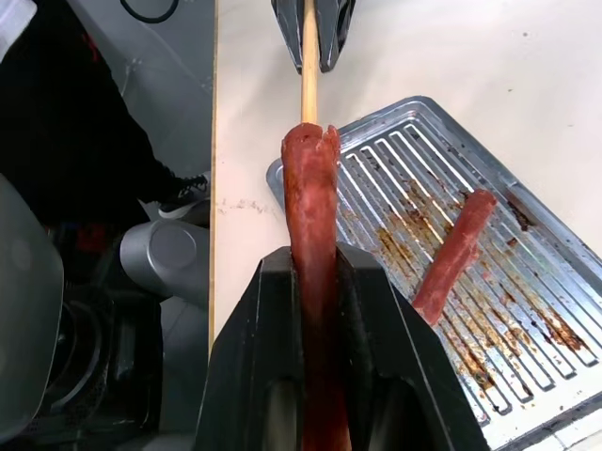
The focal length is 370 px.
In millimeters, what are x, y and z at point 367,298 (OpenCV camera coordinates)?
(13, 14, 69)

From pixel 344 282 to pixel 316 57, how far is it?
0.268 feet

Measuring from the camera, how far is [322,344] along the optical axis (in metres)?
0.08

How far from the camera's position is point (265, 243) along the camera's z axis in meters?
0.26

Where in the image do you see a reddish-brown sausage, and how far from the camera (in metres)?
(310, 198), 0.087 metres

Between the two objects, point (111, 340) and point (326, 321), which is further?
point (111, 340)

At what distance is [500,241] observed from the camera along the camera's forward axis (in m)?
0.22

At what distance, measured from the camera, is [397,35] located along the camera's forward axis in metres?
0.32

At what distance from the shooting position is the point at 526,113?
0.832 feet

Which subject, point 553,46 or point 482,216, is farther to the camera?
point 553,46

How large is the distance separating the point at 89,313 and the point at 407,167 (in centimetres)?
28.2

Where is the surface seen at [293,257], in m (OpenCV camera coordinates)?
(0.000, 0.008, 0.088)

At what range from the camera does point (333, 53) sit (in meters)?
0.13

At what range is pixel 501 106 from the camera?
26.1 centimetres

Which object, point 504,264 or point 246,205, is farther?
point 246,205

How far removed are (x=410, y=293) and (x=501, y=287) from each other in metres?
0.05

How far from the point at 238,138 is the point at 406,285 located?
18.1 cm

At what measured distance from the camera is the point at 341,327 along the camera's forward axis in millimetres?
77
